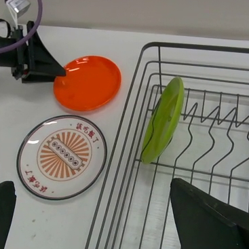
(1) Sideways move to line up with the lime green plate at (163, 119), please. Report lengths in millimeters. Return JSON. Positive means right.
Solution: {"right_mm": 104}
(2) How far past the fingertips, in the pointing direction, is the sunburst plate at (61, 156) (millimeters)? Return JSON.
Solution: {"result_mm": 247}
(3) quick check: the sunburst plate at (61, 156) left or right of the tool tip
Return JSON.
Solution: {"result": "left"}
